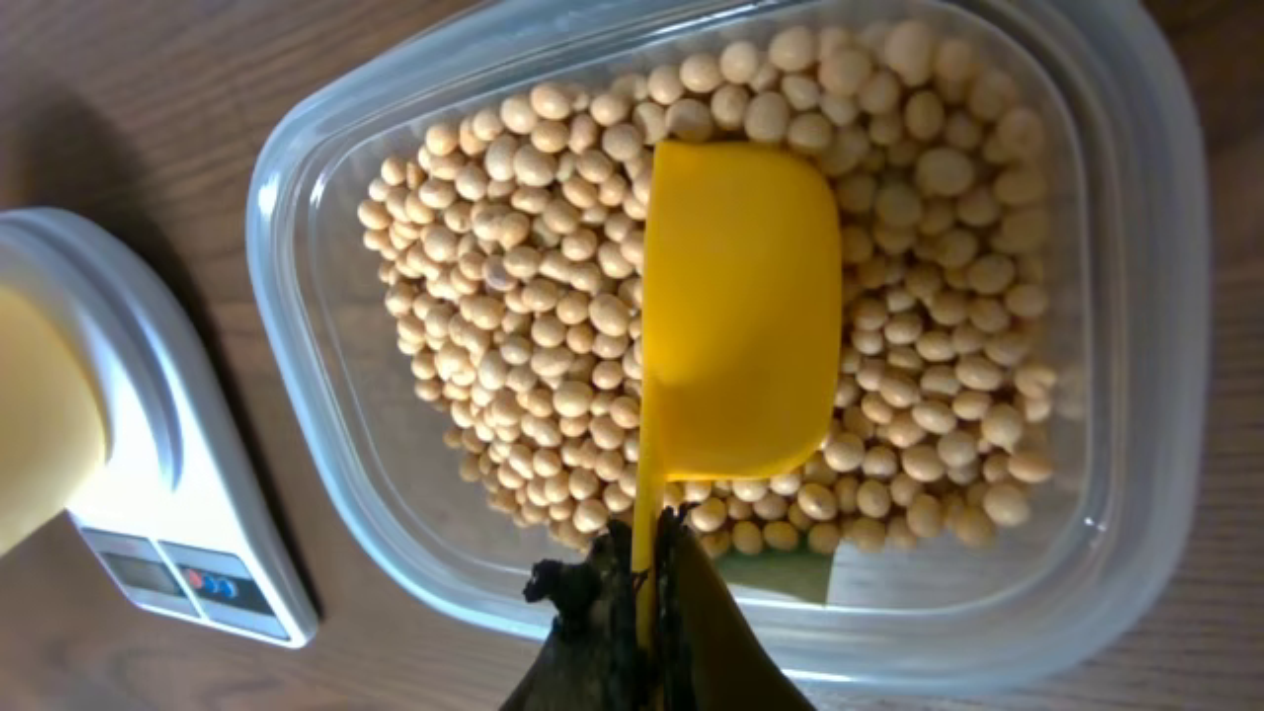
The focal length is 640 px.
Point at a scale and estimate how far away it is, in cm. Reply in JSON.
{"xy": [168, 510], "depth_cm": 29.5}
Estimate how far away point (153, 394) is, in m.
0.254
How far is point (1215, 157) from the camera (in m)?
0.121
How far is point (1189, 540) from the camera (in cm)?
14.4
